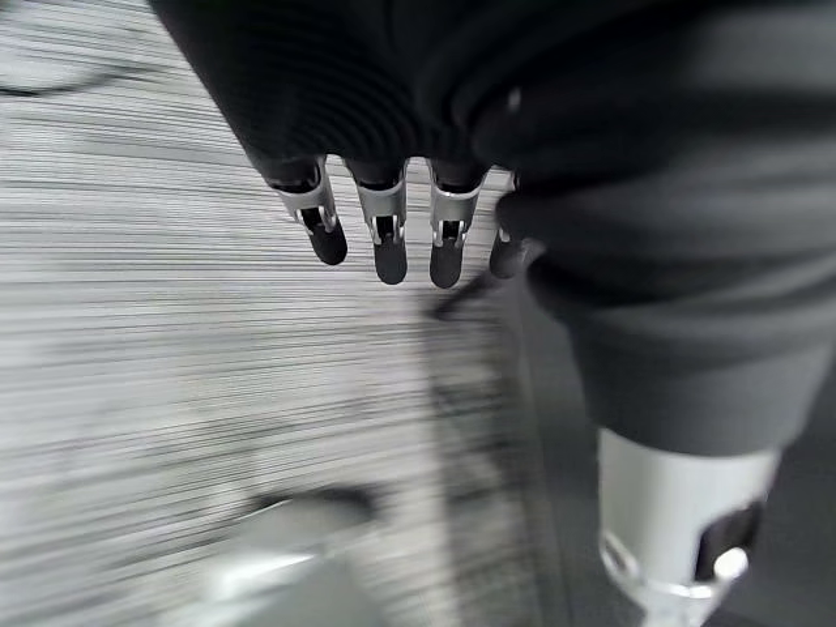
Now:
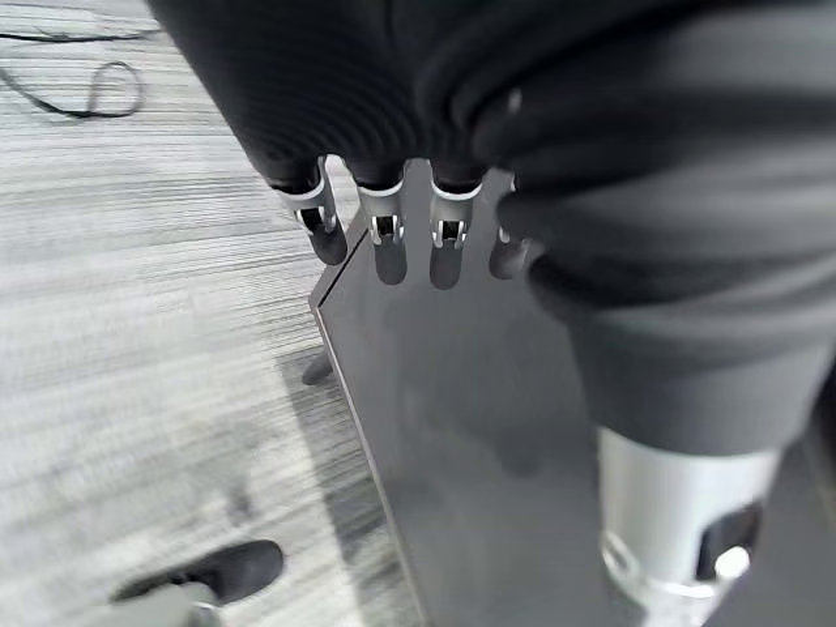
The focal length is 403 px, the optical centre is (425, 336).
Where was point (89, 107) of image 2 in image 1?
hidden
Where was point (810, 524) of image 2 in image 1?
out of view
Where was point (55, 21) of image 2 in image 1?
out of view
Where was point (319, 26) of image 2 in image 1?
on the gripper
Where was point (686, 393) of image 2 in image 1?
on the gripper
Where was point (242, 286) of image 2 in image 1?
hidden
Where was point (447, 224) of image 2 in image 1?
on the gripper
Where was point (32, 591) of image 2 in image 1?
[189, 410]
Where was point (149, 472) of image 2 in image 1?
[293, 344]
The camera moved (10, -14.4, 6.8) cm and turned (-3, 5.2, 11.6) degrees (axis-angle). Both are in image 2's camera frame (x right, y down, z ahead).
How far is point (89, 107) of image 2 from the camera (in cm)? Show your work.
In image 1: hidden, so can't triangulate
Depth by eye ≈ 58.5 cm
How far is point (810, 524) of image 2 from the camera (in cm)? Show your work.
In image 1: out of view, so can't triangulate
Depth by eye ≈ 14.0 cm
